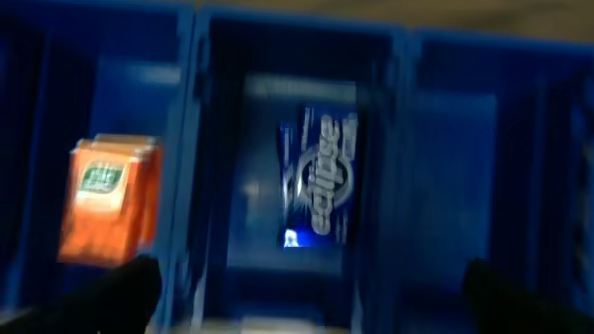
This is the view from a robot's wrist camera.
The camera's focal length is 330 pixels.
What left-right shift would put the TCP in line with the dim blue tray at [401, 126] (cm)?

3.8 cm to the right

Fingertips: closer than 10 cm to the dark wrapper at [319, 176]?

yes

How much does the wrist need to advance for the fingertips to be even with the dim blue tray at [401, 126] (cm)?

roughly 6.5 cm

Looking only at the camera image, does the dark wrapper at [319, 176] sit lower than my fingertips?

no

